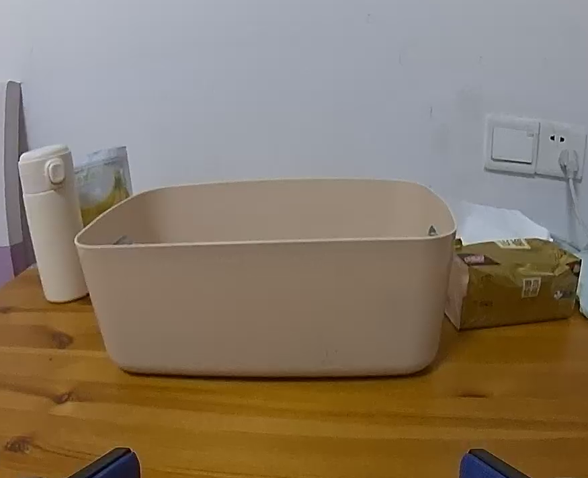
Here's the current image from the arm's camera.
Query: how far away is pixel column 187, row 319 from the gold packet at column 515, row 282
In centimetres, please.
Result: About 29.0 cm.
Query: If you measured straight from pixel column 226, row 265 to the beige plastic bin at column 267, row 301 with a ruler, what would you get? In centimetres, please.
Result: About 3.8 cm.
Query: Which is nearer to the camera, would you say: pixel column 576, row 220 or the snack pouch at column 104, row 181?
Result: The snack pouch at column 104, row 181.
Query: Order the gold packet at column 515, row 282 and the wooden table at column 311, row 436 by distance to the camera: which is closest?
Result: The wooden table.
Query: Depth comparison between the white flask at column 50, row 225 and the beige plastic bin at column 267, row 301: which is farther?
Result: The white flask.
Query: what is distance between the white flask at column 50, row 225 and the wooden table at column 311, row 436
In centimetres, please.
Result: About 37.9 cm.
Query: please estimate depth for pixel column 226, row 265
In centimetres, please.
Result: About 33.4 cm.
